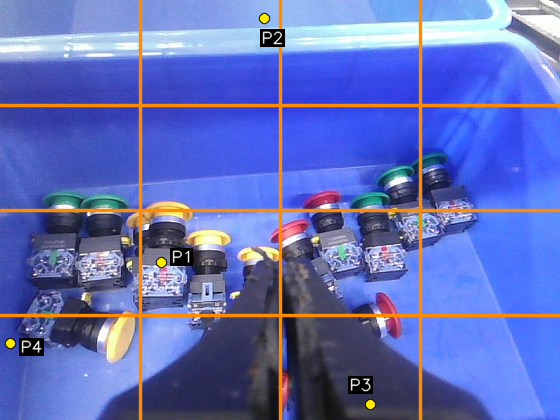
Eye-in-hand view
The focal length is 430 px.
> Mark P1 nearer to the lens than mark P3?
No
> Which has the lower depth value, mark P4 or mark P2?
Mark P4
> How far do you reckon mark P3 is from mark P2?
593mm
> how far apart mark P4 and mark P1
117mm
